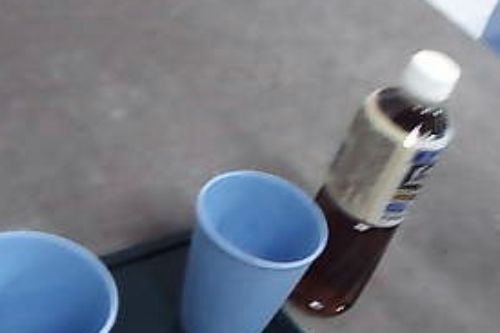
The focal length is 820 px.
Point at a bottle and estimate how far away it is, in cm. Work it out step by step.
Pixel: (399, 131)
Endpoints: (335, 158), (412, 203)
Size in pixels = sqrt((412 - 335)**2 + (203 - 158)**2) = 89 px
Physical size ~ 6.1 cm
Distance from the camera = focal length * physical size / size in pixels = 820 * 6.1 / 89 = 56.2 cm
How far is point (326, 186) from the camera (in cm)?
59.0
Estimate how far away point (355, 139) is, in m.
0.545
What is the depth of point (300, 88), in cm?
87.2
